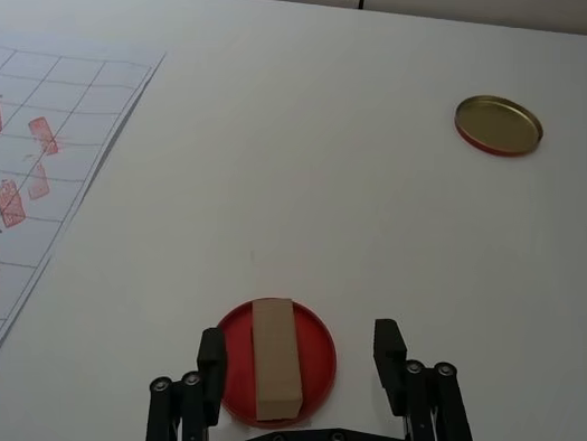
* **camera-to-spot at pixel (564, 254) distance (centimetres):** 26
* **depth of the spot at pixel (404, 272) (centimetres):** 25
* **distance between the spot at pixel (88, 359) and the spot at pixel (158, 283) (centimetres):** 5
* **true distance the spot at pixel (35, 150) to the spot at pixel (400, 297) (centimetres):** 26
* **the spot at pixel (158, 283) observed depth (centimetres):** 24
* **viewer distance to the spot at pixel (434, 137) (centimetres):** 32
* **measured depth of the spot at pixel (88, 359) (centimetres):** 21
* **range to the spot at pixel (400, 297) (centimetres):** 24
